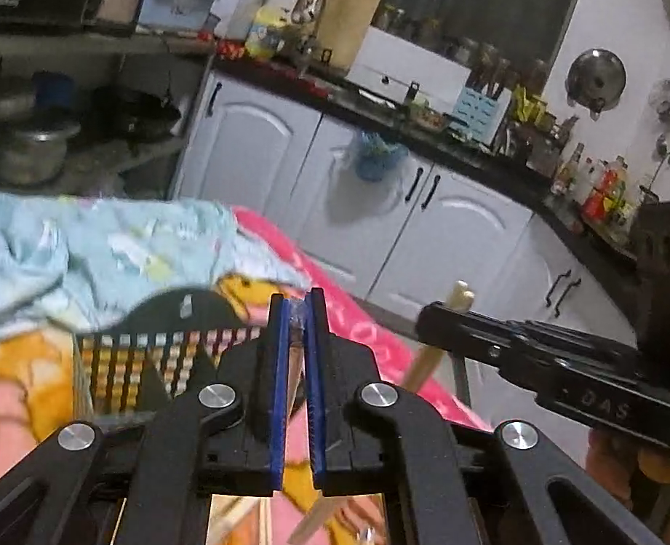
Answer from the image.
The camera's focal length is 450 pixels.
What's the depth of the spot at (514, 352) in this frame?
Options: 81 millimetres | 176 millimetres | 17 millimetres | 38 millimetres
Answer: 176 millimetres
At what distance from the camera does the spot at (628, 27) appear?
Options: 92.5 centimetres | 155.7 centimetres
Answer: 155.7 centimetres
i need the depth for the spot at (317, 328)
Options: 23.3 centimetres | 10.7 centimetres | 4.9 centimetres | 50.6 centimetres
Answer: 10.7 centimetres
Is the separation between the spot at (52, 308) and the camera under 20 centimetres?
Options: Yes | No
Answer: No
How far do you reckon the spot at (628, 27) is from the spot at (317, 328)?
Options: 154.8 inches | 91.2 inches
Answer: 91.2 inches
